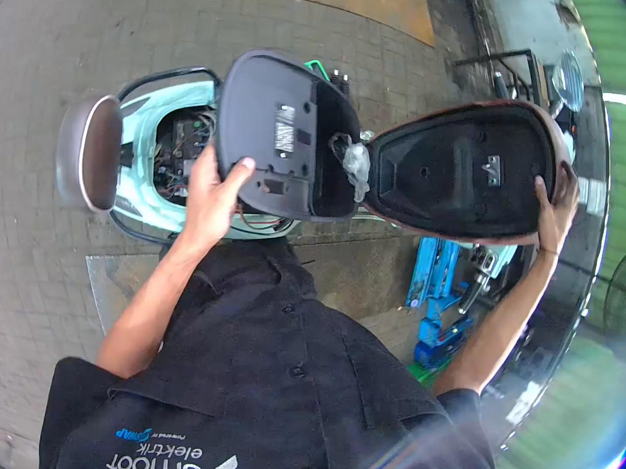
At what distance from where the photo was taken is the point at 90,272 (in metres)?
1.036

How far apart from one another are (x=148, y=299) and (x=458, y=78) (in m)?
2.521

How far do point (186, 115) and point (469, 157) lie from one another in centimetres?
67.4

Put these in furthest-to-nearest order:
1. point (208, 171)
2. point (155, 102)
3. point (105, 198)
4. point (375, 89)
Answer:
1. point (375, 89)
2. point (155, 102)
3. point (105, 198)
4. point (208, 171)

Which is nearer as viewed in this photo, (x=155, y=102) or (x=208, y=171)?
(x=208, y=171)

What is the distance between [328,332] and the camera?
29.5 centimetres

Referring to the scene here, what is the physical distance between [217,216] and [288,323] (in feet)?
0.478

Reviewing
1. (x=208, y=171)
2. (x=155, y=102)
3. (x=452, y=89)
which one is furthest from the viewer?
(x=452, y=89)

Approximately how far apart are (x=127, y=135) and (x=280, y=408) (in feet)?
2.141

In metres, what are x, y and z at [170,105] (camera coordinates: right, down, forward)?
(-0.328, -0.306, 0.511)

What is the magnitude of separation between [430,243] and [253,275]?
1.631 metres

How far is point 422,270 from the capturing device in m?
1.776

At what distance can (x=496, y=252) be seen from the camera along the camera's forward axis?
57.8 cm

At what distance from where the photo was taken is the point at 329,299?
1712 millimetres

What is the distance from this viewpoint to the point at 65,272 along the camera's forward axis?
3.138ft

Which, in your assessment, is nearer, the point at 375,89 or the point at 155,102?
the point at 155,102

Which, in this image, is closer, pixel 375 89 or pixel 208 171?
pixel 208 171

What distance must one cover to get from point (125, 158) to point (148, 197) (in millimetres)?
123

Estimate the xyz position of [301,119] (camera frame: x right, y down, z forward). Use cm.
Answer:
(-1.4, -18.2, 40.0)

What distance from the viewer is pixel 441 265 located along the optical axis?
1.992 meters

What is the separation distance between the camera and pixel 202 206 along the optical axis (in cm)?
27.7

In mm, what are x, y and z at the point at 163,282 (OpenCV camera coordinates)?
(-175, 59, 278)

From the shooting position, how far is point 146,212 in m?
0.605
